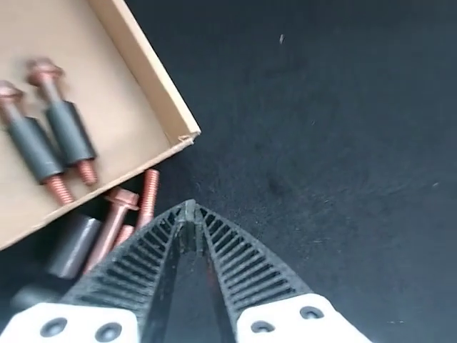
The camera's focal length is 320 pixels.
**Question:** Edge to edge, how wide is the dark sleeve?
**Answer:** 15 mm.

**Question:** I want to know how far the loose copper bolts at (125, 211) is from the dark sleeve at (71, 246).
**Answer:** 30 mm.

